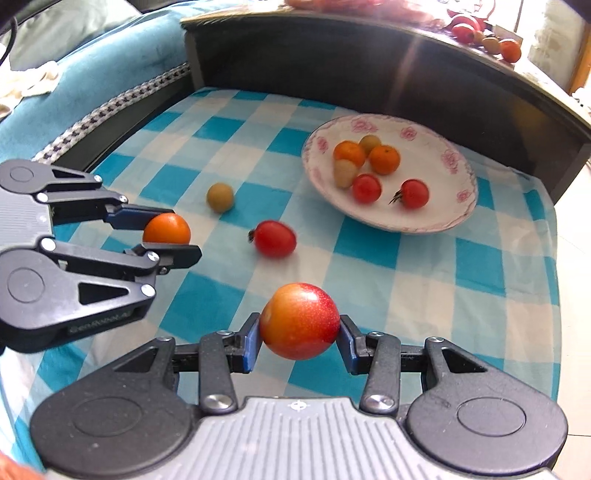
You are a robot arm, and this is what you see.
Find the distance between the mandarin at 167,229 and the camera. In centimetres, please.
around 15.5 centimetres

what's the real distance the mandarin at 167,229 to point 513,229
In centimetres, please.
around 32.3 centimetres

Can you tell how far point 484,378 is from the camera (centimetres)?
around 5.7 centimetres

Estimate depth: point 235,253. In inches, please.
around 9.0 inches

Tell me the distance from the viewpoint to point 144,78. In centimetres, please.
around 32.3 centimetres

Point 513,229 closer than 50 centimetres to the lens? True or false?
true

